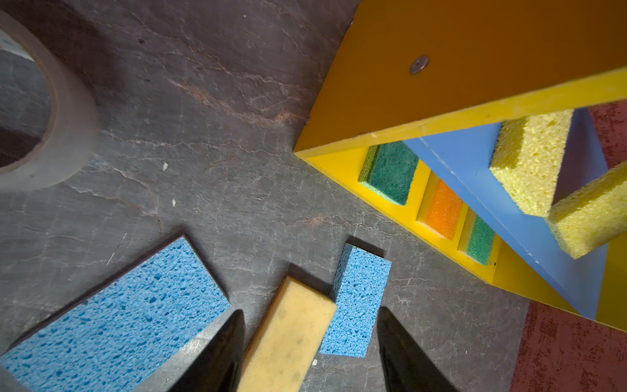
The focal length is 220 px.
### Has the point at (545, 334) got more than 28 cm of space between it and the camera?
yep

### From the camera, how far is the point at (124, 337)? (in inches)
The distance between the lens and the point at (124, 337) is 6.5 in.

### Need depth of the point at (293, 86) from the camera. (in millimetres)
The depth of the point at (293, 86) is 236 mm.

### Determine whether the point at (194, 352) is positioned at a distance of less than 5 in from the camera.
nope

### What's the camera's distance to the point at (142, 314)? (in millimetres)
The z-distance from the camera to the point at (142, 314) is 171 mm.

